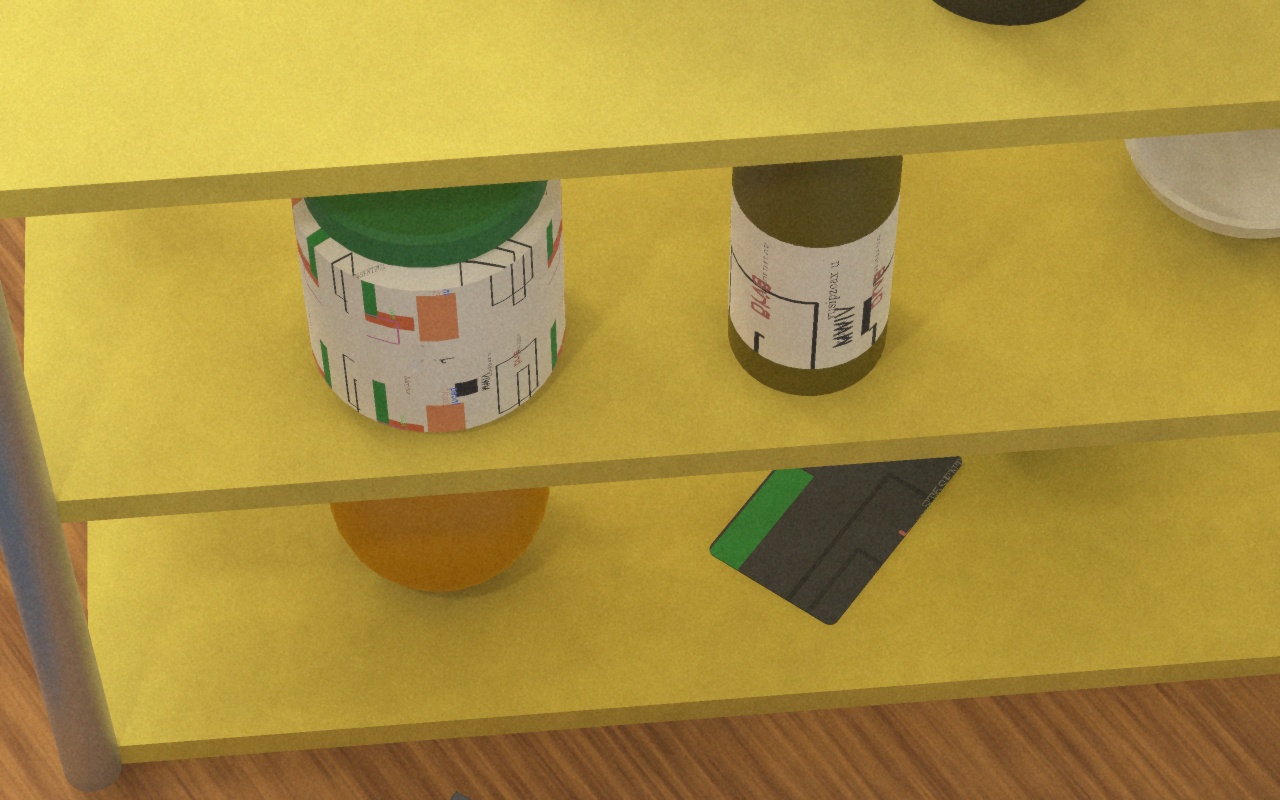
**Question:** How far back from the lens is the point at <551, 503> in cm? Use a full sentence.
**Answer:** The image puts the point at <551, 503> at a depth of 130.0 cm.

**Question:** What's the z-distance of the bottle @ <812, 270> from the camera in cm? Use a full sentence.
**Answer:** From where the picture was taken, the bottle @ <812, 270> is about 108.2 cm away.

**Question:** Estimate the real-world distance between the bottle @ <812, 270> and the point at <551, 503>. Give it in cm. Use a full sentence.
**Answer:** The segment joining the bottle @ <812, 270> and the point at <551, 503> has a length of 24.6 cm.

